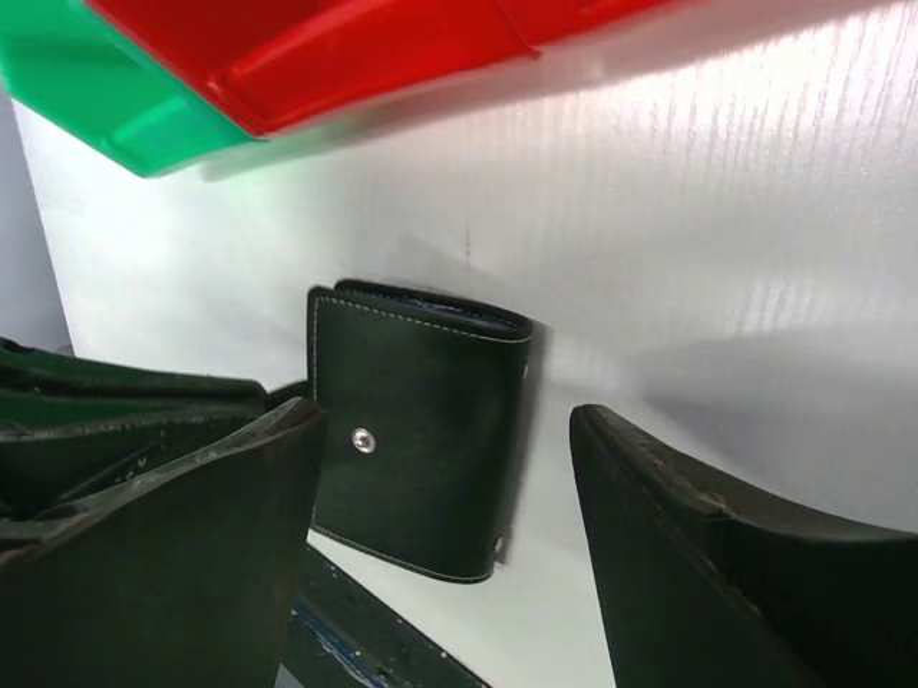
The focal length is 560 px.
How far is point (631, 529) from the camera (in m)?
0.098
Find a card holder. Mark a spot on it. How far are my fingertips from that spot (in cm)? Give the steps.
Where the fingertips would meet: pixel (451, 411), depth ≈ 14.9 cm
Card holder: pixel (416, 371), depth ≈ 17.9 cm
Forward = object depth - fingertip depth = 17.9 - 14.9 = 3.0 cm
Right of the fingertips ≈ -1.2 cm
Down from the fingertips ≈ -0.9 cm
Distance = √(forward² + right² + down²) = √(3.0² + (-1.2)² + (-0.9)²) = 3.4 cm
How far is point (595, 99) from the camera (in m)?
0.143
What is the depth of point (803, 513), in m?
0.073
